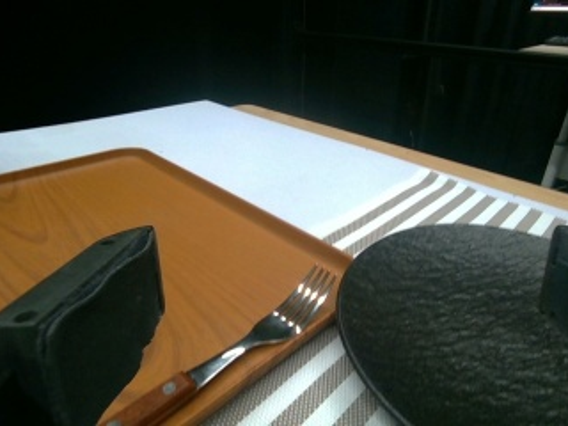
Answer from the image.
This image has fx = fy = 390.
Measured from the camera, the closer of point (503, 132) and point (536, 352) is point (536, 352).
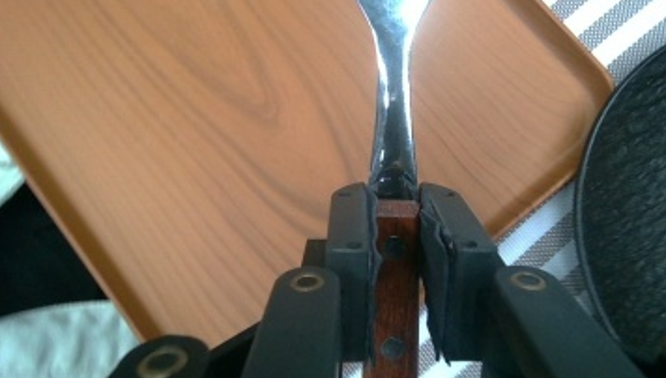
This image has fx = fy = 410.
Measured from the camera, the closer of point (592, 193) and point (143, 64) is point (592, 193).
